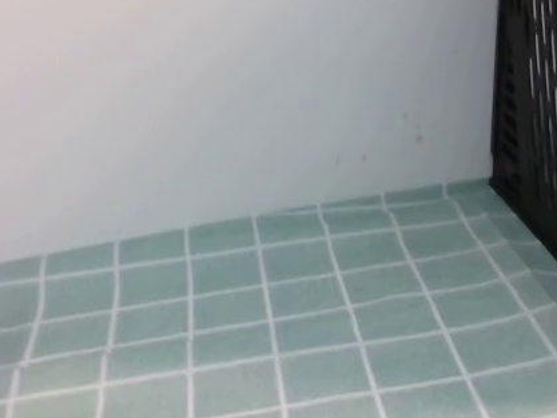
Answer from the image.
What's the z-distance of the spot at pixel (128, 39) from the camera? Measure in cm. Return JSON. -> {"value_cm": 54.3}
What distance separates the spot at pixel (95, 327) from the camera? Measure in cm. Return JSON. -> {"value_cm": 51.2}
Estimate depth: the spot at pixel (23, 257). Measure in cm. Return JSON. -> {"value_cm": 60.3}
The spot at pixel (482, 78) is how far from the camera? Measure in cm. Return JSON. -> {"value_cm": 59.1}
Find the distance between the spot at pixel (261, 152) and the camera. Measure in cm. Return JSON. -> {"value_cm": 59.4}
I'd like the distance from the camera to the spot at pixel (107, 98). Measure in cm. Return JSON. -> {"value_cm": 55.9}
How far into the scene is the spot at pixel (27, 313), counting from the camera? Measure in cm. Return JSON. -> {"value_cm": 53.7}
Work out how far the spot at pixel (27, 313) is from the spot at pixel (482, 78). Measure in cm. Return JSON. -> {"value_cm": 35.6}
